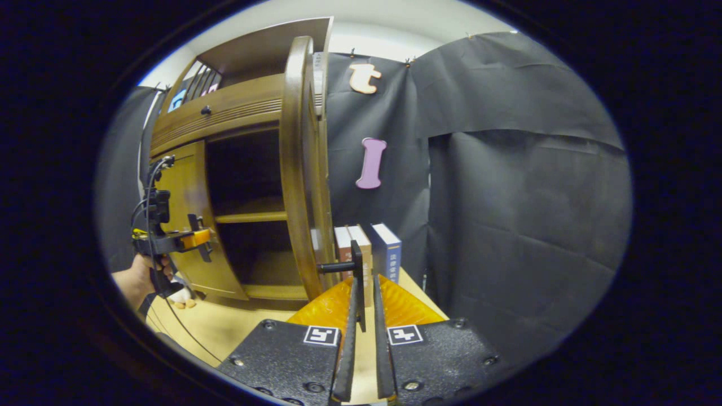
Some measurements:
[INFO] point (393, 225) distance from lens: 113cm
[INFO] d(point (492, 242), point (415, 195)): 63cm
[INFO] camera depth of point (277, 287): 48cm
[INFO] camera depth of point (415, 195): 110cm
